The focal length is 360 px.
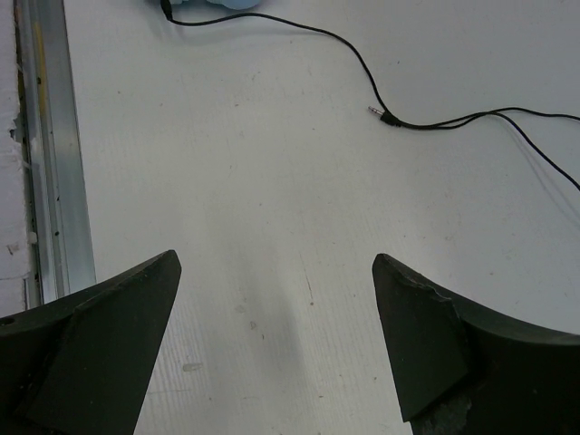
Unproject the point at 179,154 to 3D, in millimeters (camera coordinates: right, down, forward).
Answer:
(-93, -57, 297)

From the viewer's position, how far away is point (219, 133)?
1.007ft

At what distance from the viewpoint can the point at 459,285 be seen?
294mm

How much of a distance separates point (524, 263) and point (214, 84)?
1.040ft

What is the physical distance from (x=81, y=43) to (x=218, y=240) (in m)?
0.223

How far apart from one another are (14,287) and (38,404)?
0.778 feet

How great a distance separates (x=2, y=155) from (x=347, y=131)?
285 millimetres

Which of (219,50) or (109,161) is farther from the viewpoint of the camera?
(219,50)

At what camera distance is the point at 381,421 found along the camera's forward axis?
0.845 feet

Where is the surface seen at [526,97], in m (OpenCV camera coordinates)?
(0.242, -0.128, 0.358)

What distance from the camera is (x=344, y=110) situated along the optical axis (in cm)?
32.8

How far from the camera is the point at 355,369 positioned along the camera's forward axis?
0.871 feet

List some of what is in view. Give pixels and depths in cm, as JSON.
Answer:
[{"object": "metal rail", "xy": [54, 163], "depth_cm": 28.5}]

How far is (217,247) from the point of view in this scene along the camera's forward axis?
279 millimetres

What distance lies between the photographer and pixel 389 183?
313 millimetres

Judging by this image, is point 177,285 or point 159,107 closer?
point 177,285

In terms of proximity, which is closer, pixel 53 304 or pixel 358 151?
pixel 53 304

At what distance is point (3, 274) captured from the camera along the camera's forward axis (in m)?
0.253
